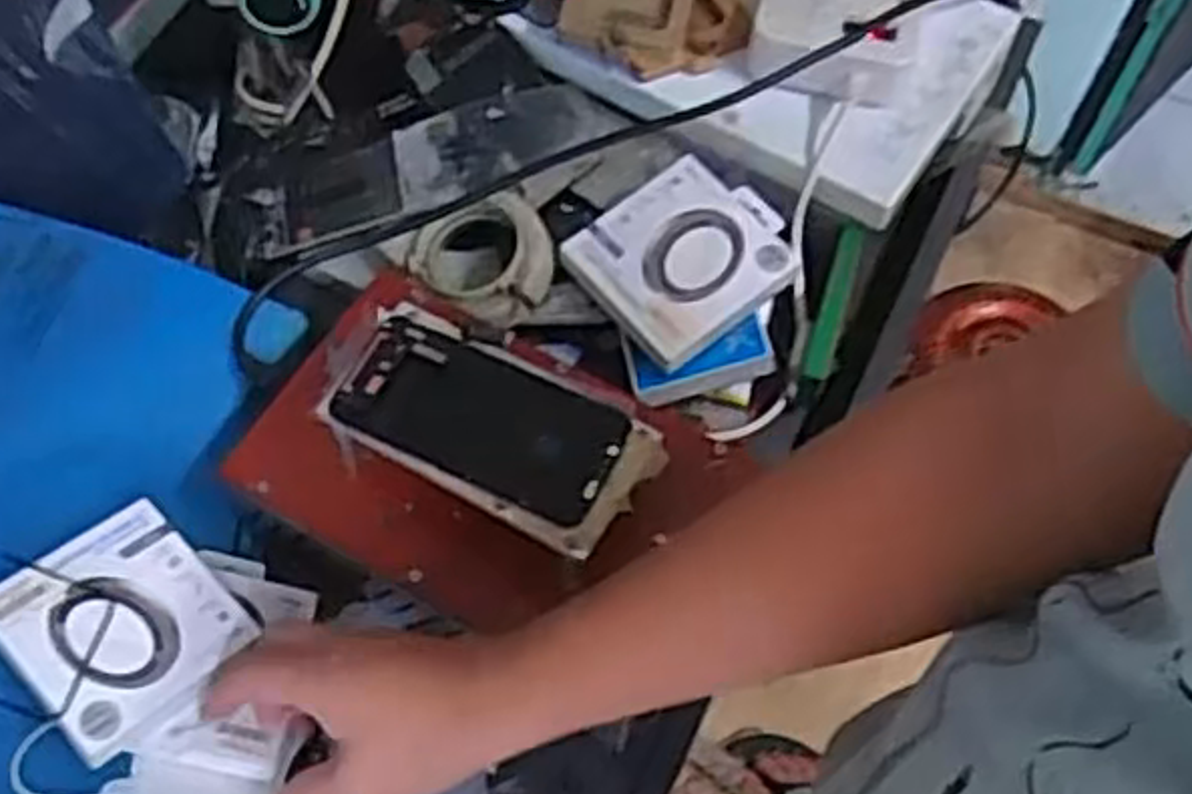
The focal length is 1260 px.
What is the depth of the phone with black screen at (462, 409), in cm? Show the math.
Edges: (363, 363), (610, 479)
True size ≈ 13.9 cm
Size in pixels = √((610 - 363)² + (479 - 363)²) = 273 px
Distance = focal length · true size / size in pixels = 1260 · 13.9 / 273 = 64.2 cm
